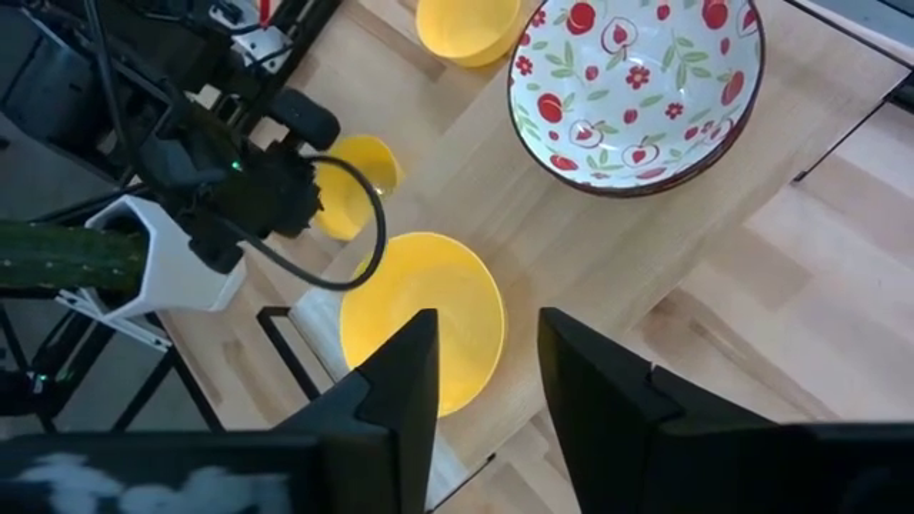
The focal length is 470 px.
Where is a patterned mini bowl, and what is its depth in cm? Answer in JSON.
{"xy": [636, 77], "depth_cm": 26.9}
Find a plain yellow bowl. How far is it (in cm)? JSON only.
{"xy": [433, 276], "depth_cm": 33.1}
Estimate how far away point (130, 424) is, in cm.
202.4
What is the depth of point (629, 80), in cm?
27.1
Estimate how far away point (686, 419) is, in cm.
6.2
